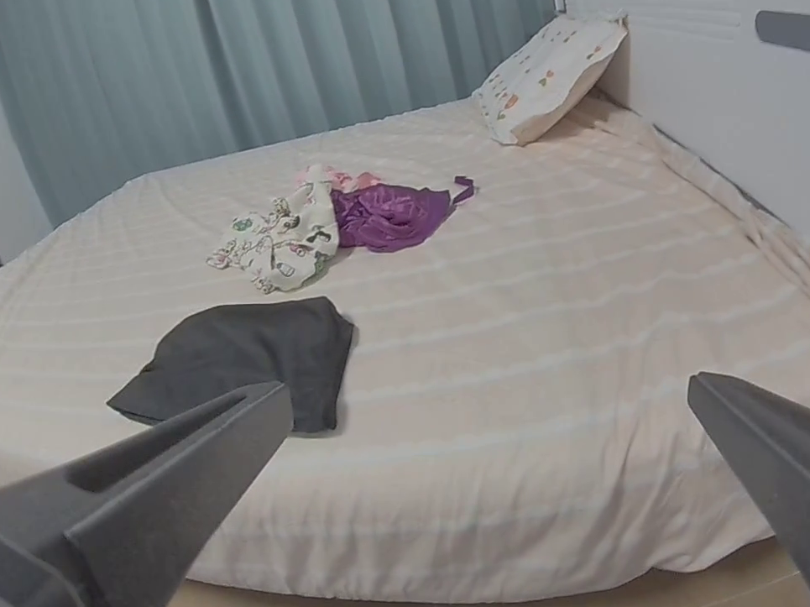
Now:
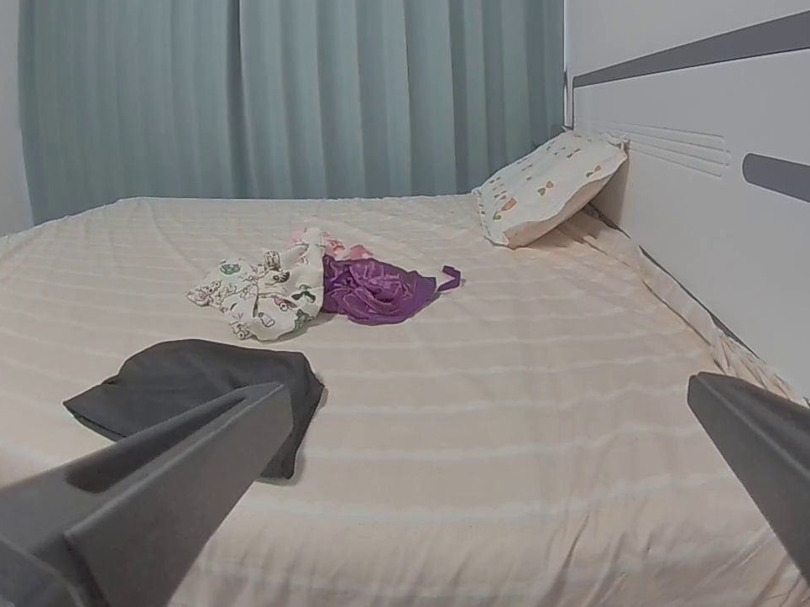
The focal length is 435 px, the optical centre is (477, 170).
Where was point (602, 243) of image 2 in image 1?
[613, 126]
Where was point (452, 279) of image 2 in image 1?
[465, 189]
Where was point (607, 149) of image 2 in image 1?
[604, 27]
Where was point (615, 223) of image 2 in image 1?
[624, 103]
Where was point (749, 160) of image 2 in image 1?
[761, 18]
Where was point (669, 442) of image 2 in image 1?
[711, 330]
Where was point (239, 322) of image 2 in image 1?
[260, 278]
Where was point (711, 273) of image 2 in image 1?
[732, 144]
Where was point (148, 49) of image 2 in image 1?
[116, 27]
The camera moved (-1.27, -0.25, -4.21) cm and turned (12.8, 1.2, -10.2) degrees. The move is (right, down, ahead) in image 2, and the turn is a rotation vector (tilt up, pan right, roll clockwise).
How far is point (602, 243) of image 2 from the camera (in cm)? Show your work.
In image 1: (613, 126)
Lens distortion: small
Without the rotation = (613, 126) rotated by (-12.8, -1.2, 10.2) degrees = (601, 247)
Disparity in y = 247 − 243 = 4 px, too small to triangulate
Depth by eye ≈ 106.1 cm
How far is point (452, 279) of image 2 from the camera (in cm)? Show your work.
In image 1: (465, 189)
Lens distortion: small
Without the rotation = (465, 189) rotated by (-12.8, -1.2, 10.2) degrees = (443, 285)
Disparity in x = 443 − 452 = -9 px, too small to triangulate
Depth by eye ≈ 87.5 cm
